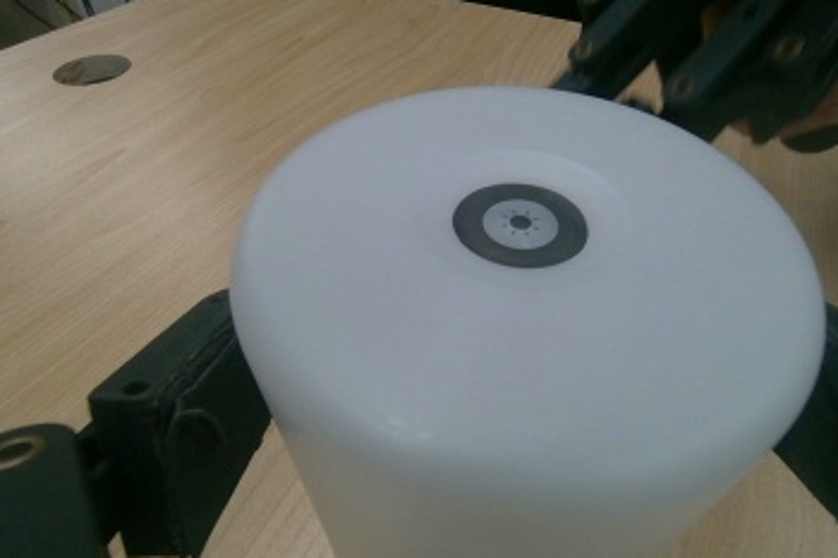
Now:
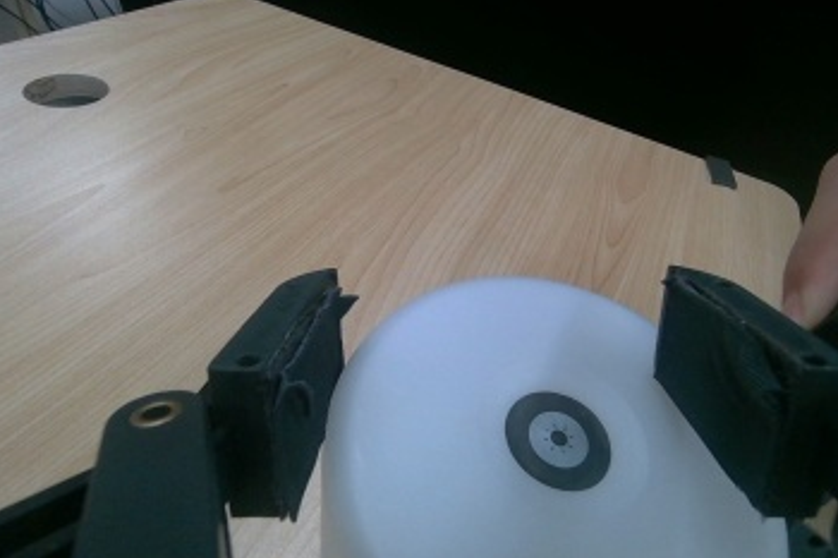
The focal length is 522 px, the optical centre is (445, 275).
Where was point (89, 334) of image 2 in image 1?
[111, 281]
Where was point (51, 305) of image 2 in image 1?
[76, 258]
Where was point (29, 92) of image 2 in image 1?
[59, 75]
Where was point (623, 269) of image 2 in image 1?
hidden
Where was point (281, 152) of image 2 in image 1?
[297, 99]
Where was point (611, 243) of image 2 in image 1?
hidden
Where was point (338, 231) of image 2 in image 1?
hidden
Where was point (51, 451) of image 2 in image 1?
[76, 388]
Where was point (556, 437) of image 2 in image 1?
moved
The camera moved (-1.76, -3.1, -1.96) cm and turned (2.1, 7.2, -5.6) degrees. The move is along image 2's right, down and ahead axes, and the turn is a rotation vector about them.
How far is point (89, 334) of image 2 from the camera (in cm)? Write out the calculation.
In image 1: (111, 281)
Lens distortion: small
Corrected for the turn = (111, 281) rotated by (-2.1, -7.2, 5.6) degrees = (10, 262)
Parallax in x = 10 − 89 = -79 px
Pixels from centre = 10 − 445 = -435 px
Depth = (focal length × move right − pixels from centre × move ahead) ÷ parallax = (522 × (-1.76) − (-435) × (-1.96)) ÷ (-79) = (-918.72 − 852.6) ÷ (-79) = -1771.32 ÷ (-79) = 22.4 cm
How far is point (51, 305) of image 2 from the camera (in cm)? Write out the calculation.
In image 1: (76, 258)
Lens distortion: small
Corrected for the turn = (76, 258) rotated by (-2.1, -7.2, 5.6) degrees = (-29, 233)
Parallax in x = -29 − 51 = -80 px
Pixels from centre = -29 − 445 = -474 px
Depth = (focal length × move right − pixels from centre × move ahead) ÷ parallax = (522 × (-1.76) − (-474) × (-1.96)) ÷ (-80) = (-918.72 − 929.04) ÷ (-80) = -1847.76 ÷ (-80) = 23.1 cm
